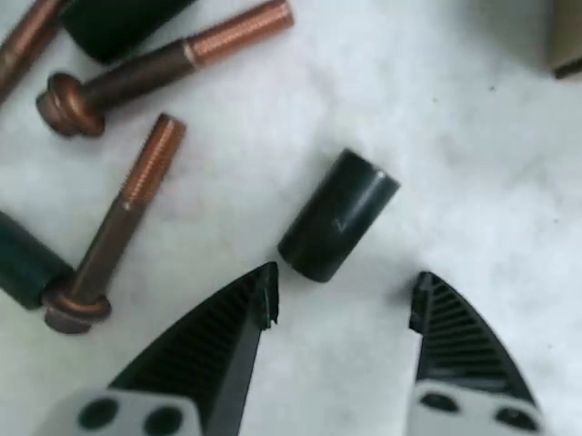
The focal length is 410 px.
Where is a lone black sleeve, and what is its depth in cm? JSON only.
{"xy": [337, 214], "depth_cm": 11.7}
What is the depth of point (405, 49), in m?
0.12
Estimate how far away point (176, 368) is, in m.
0.09
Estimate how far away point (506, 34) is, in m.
0.11
